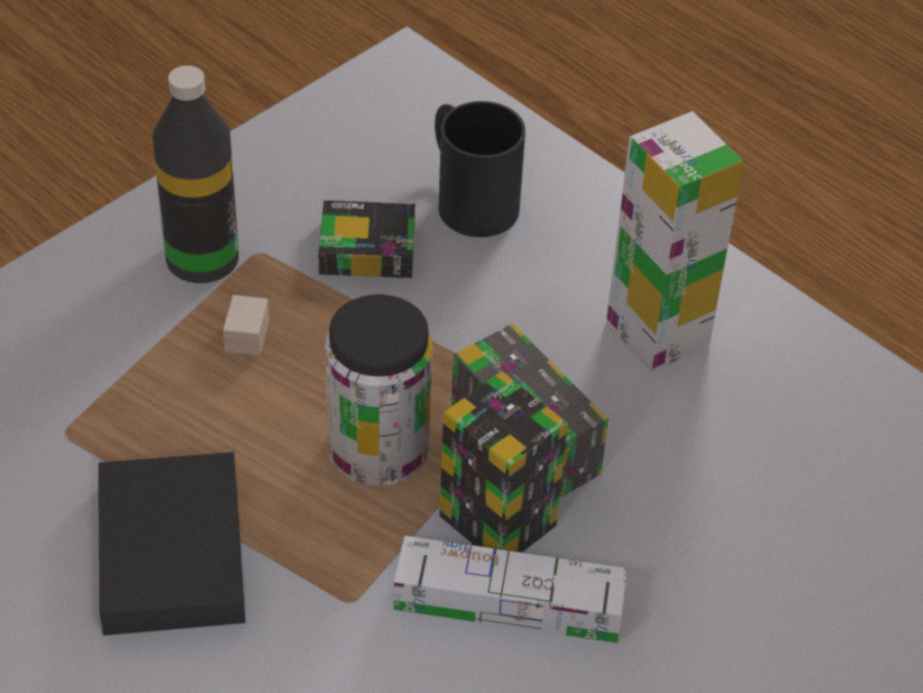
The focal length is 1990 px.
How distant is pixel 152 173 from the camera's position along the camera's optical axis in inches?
117.70

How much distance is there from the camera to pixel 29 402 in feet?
5.65

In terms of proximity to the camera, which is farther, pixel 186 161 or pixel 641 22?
pixel 641 22

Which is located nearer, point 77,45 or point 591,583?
point 591,583

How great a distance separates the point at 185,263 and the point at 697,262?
0.47 metres

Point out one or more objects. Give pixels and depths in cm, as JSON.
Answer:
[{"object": "box", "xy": [169, 544], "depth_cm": 158.7}]

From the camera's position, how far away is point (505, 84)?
3.15 meters

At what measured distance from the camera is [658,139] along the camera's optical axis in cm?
164.1

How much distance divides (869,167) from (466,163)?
139.0 cm

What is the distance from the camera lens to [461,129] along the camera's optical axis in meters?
1.87

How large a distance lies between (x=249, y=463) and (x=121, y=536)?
0.464 feet

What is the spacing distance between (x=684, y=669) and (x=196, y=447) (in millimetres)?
454

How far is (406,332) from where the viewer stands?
1584mm

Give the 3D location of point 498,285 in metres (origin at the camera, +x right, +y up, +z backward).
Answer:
(0.034, 0.056, -1.836)

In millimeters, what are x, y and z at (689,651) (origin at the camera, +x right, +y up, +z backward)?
(180, -240, -1573)

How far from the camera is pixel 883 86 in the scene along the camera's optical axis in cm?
318.2

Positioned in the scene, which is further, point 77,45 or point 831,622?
point 77,45

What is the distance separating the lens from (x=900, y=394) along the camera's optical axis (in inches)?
69.37
